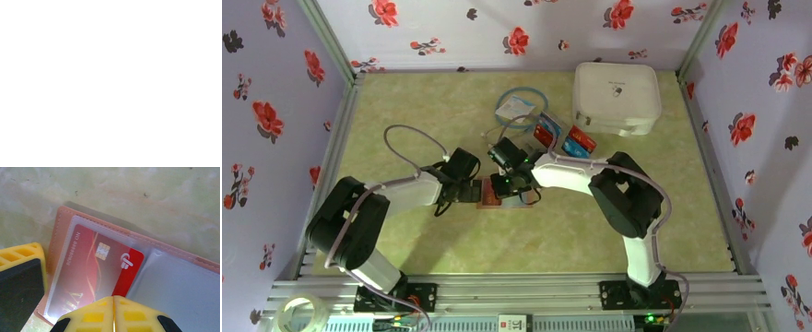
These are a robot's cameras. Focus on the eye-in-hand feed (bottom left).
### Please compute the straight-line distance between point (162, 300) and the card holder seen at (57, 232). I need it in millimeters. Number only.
95

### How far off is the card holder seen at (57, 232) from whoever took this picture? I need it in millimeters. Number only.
111

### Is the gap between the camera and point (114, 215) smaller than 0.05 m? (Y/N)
N.

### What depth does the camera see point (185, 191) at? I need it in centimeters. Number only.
8.4

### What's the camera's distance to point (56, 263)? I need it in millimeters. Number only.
111

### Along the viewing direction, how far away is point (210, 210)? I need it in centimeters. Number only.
8.1

